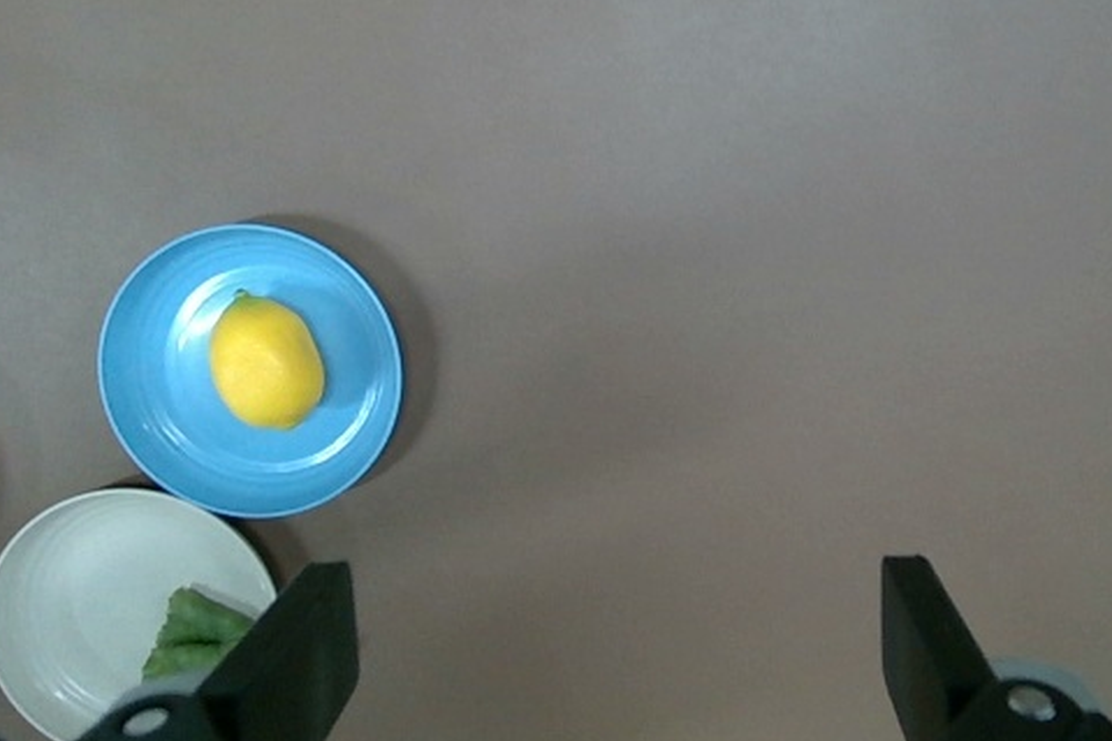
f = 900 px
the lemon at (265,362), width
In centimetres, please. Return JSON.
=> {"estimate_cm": 7.8}
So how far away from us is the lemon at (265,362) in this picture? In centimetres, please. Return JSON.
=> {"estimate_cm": 54.7}
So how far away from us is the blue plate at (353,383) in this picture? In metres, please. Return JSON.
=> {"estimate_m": 0.606}
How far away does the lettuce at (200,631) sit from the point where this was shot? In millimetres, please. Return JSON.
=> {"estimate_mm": 616}
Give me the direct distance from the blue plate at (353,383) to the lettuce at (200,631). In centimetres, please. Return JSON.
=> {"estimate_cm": 20.7}
